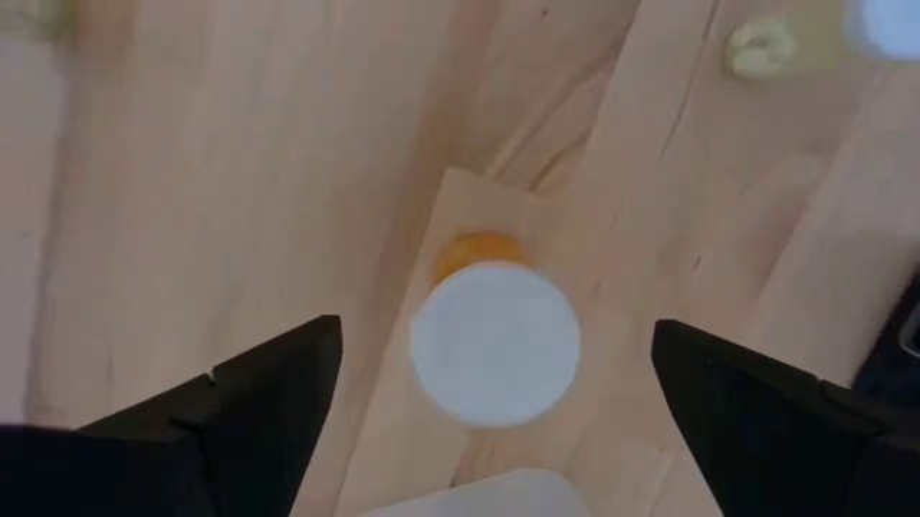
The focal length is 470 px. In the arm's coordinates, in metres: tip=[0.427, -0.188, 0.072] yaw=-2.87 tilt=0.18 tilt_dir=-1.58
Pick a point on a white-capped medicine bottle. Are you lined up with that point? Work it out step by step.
White-capped medicine bottle: pixel (496, 342)
Going straight down, the gripper lands at: (499, 328)
Gap right in the image ~ 0.000 m
Gap up in the image ~ -0.004 m
Image right, in the arm's axes = (cos(yaw), sin(yaw)) = (cos(-2.87), sin(-2.87)) = (-0.963, -0.268)
Image up, in the arm's axes = (-sin(yaw), cos(yaw)) = (0.268, -0.963)
Move = gap right * image right + gap up * image up = 0.000 * (-0.963, -0.268) + (-0.004) * (0.268, -0.963) = (-0.001, 0.004) m
Target = tip + move = (0.427, -0.188) + (-0.001, 0.004) = (0.426, -0.184) m
Length of the move = sqrt((-0.001)**2 + 0.004**2) = 0.004 m
Lined up (within 0.02 m)? 0.004 < 0.02, so yes
